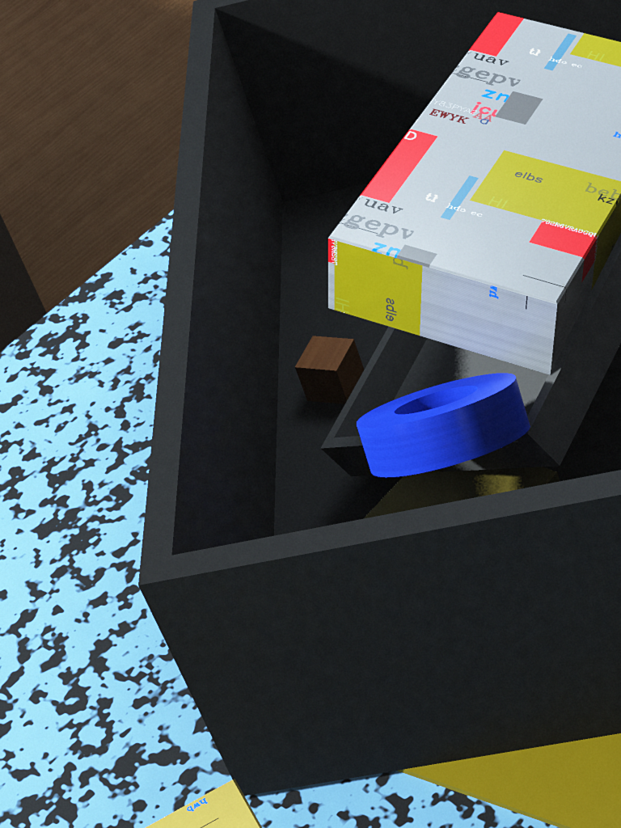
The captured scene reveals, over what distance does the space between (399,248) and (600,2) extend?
254 millimetres

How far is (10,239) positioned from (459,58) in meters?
1.249

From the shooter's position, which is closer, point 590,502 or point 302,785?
point 590,502

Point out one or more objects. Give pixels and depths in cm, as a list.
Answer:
- box (494, 200): 78.1 cm

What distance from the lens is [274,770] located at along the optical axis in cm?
75.1

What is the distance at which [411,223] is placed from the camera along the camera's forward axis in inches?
30.36

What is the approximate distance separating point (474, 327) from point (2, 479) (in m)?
0.278

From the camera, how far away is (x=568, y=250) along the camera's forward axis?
2.489 feet

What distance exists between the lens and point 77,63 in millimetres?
2762

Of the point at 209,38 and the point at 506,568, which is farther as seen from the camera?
the point at 209,38

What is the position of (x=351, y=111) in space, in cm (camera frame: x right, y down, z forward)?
(2.0, -14.9, 99.4)

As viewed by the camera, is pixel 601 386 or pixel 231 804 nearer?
pixel 231 804

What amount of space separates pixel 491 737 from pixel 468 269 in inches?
6.78

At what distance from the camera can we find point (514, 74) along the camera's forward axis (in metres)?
0.844

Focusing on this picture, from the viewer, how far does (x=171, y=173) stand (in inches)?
98.45

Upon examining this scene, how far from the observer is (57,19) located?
286.7 cm

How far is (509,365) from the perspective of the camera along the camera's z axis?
818mm

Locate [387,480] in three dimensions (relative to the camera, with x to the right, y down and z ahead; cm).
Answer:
(3.3, 2.8, 86.0)
